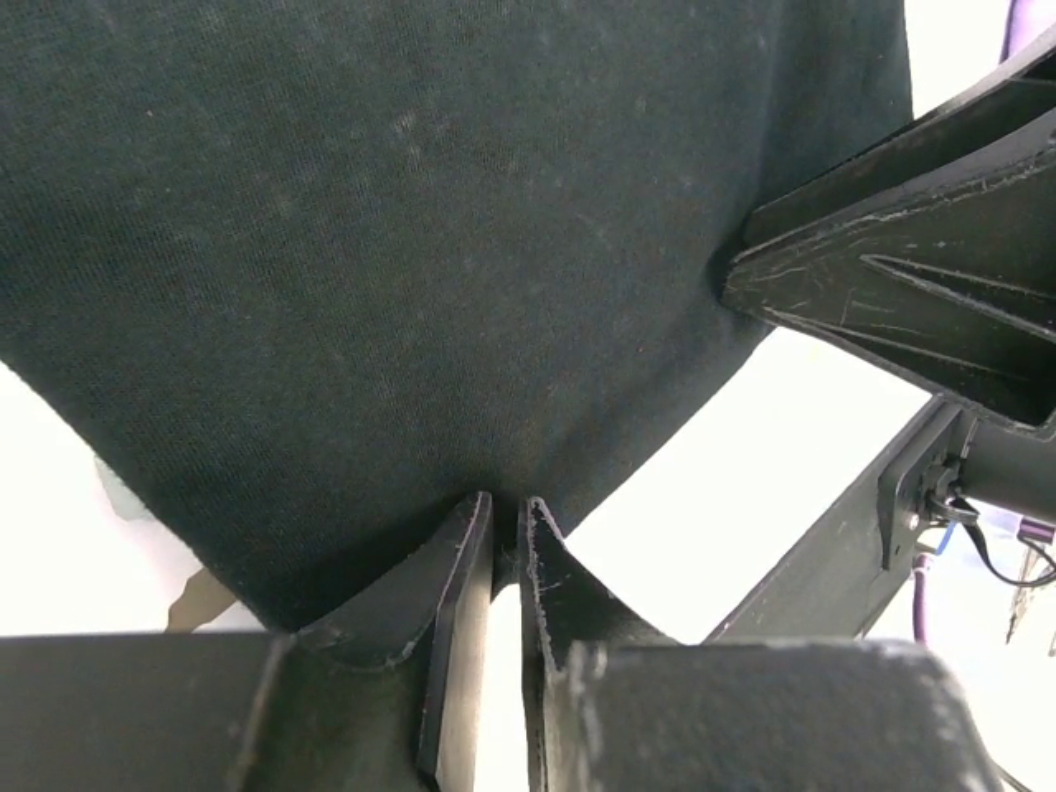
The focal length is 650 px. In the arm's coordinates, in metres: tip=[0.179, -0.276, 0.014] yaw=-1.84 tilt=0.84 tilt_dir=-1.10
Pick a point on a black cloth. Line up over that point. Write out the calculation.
Black cloth: at (353, 264)
Where the gripper would land: (503, 507)
Offset right in the image ~ -0.031 m
Offset up in the image ~ 0.057 m
Image right, in the arm's axes = (cos(yaw), sin(yaw)) = (cos(-1.84), sin(-1.84)) = (-0.266, -0.964)
Image up, in the arm's axes = (-sin(yaw), cos(yaw)) = (0.964, -0.266)
Move = offset right * image right + offset up * image up = -0.031 * (-0.266, -0.964) + 0.057 * (0.964, -0.266) = (0.063, 0.015) m
New position = tip + move = (0.179, -0.276) + (0.063, 0.015) = (0.242, -0.261) m
Distance to move = sqrt(0.063**2 + 0.015**2) = 0.065 m
Lined up to begin with (within 0.02 m)? 0.065 >= 0.02, so no
